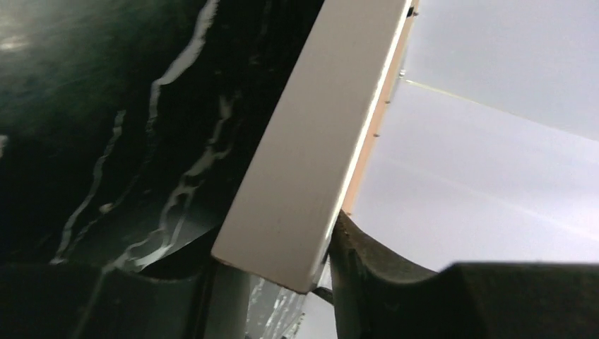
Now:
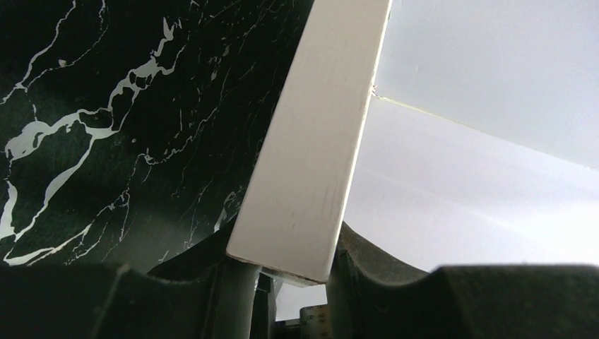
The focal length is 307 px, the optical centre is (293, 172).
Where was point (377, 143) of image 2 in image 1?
[406, 132]
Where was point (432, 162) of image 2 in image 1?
[466, 152]
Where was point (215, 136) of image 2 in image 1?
hidden
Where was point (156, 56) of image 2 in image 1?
[209, 141]
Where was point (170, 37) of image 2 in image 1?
[225, 112]
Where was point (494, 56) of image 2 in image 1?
[549, 40]
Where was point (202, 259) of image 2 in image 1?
on the gripper
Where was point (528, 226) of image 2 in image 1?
[571, 221]
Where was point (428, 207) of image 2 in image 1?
[461, 201]
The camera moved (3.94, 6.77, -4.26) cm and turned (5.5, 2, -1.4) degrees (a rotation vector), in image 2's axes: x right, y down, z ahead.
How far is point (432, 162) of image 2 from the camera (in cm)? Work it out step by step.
Same point in image 1: (466, 152)
Lens distortion: small
Corrected for the turn = (466, 152) rotated by (-5.5, -2, 1.4) degrees = (452, 186)
Shift in y = 186 - 162 = 24 px
Pixels from centre = 186 - 172 = 14 px
Depth = (focal length * move down - pixels from centre * move ahead) / shift = (307 * 6.77 - 14 * (-4.26)) / 24 = (2078.39 - (-59.64)) / 24 = 2138.03 / 24 = 89.1 cm
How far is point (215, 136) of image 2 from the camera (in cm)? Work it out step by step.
Same point in image 1: hidden, so can't triangulate
Estimated depth: about 27.0 cm
